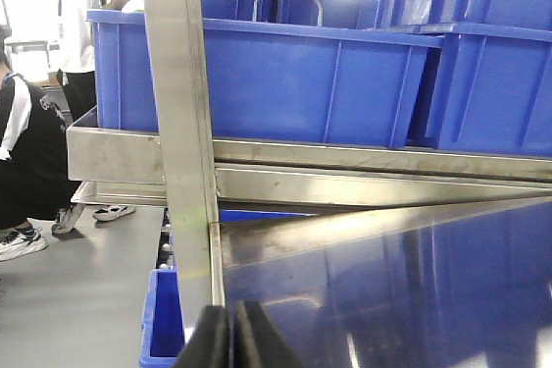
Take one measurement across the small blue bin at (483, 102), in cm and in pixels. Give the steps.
True size ≈ 17.3 cm
Endpoints: (480, 151), (489, 25)
Size in pixels = √((489 - 480)² + (151 - 25)²) = 126 px
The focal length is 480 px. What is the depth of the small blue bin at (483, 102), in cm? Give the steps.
Distance = focal length · true size / size in pixels = 480 · 17.3 / 126 = 65.9 cm
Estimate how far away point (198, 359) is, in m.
0.09
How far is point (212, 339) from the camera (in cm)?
9.7
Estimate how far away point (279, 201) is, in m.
0.66
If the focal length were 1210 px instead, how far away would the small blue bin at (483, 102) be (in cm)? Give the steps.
Distance = focal length · true size / size in pixels = 1210 · 17.3 / 126 = 166.1 cm
